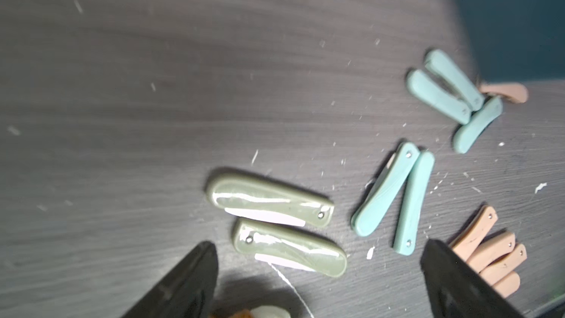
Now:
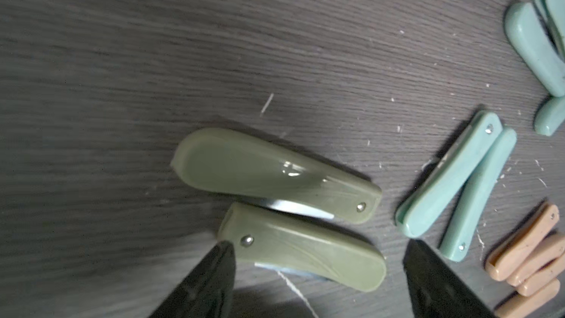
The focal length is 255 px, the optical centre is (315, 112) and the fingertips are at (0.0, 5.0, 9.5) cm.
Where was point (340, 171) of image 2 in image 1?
[306, 193]
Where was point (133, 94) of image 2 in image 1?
[184, 160]
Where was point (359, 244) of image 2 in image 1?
[324, 242]
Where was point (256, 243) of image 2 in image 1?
[255, 242]
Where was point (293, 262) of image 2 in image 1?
[279, 254]
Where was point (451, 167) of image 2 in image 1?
[384, 184]
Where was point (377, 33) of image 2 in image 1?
[316, 107]
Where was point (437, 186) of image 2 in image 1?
[375, 198]
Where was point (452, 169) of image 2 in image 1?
[384, 185]
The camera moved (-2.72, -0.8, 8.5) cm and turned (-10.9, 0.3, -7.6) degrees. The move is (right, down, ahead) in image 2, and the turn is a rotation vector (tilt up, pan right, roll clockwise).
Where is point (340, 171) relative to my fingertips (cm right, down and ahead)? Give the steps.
In image 1: (306, 193)
Lens distortion: small
Corrected for the turn = (306, 193) rotated by (10.9, -0.3, 7.6) degrees = (298, 140)
Parallax in x = 298 - 340 = -42 px
Pixels from centre = 298 - 315 = -17 px
Depth = (focal length · move right - pixels from centre · move ahead) / parallax = (255 · (-2.72) - (-17) · 8.5) / (-42) = (-693.6 - (-144.5)) / (-42) = -549.1 / (-42) = 13.1 cm
Right of the camera ≈ 1.3 cm
Down from the camera ≈ 2.8 cm
Offset = (right, down, depth) - fingertips = (1.3, 2.8, 13.1) - (0.0, 5.0, 9.5) = (1.3, -2.2, 3.6) cm
Would the fingertips close on that exact spot? no
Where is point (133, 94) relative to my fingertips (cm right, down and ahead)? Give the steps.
In image 1: (184, 160)
Lens distortion: small
Corrected for the turn = (184, 160) rotated by (10.9, -0.3, 7.6) degrees = (182, 94)
Parallax in x = 182 - 133 = 49 px
Pixels from centre = 182 - 315 = -133 px
Depth = (focal length · move right - pixels from centre · move ahead) / parallax = (255 · (-2.72) - (-133) · 8.5) / 49 = (-693.6 - (-1130.5)) / 49 = 436.9 / 49 = 8.9 cm
Right of the camera = (x - centre x) · depth / focal length = (133 - 315) · 8.9 / 255 = -6.4 cm
Down from the camera = (y - centre y) · depth / focal length = (94 - 112) · 8.9 / 255 = -0.6 cm
Offset = (right, down, depth) - fingertips = (-6.4, -0.6, 8.9) - (0.0, 5.0, 9.5) = (-6.4, -5.6, -0.6) cm
Would the fingertips close on that exact spot? no
